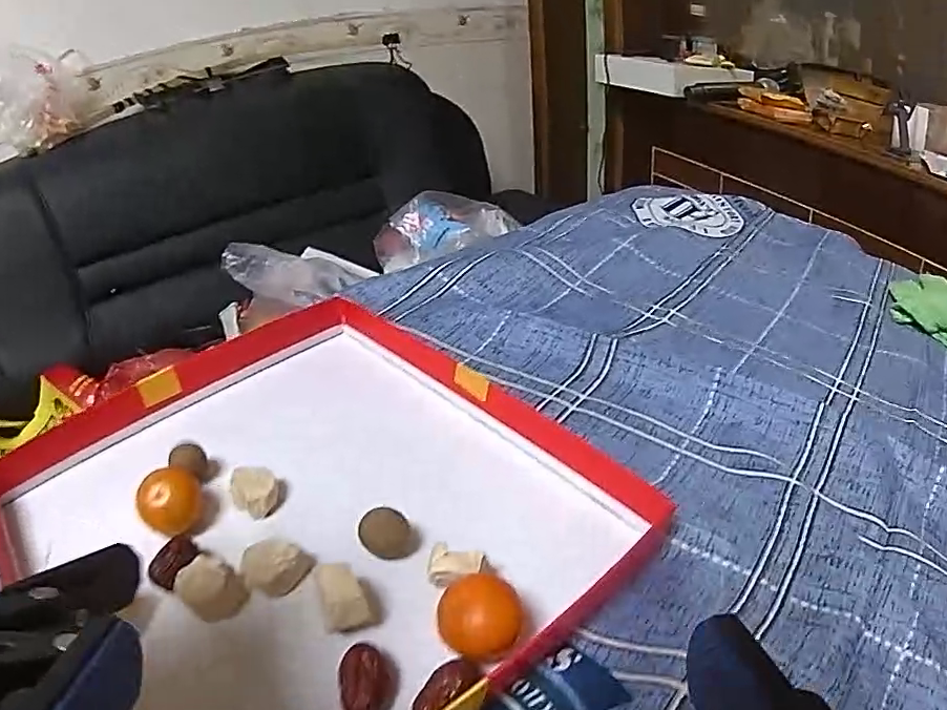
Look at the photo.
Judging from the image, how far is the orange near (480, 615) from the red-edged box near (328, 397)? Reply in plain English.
I get 18.5cm.
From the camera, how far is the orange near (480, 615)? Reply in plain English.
Roughly 22.4cm.
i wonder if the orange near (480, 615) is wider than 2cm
yep
